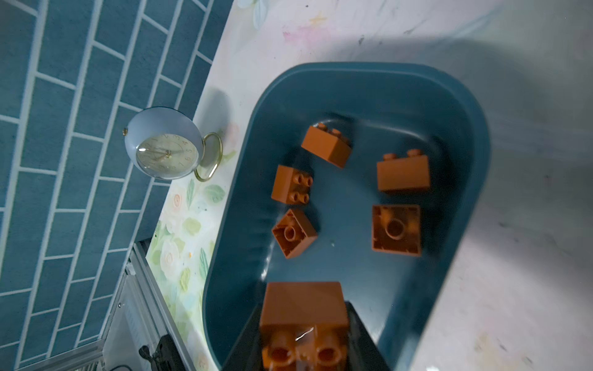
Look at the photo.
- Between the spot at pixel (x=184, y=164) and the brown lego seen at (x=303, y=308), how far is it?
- 28.4 cm
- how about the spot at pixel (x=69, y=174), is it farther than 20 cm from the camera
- yes
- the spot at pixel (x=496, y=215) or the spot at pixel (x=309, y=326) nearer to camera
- the spot at pixel (x=309, y=326)
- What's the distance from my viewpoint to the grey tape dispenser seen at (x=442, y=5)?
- not in frame
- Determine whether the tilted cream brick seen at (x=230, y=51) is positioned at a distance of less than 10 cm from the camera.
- not in this picture
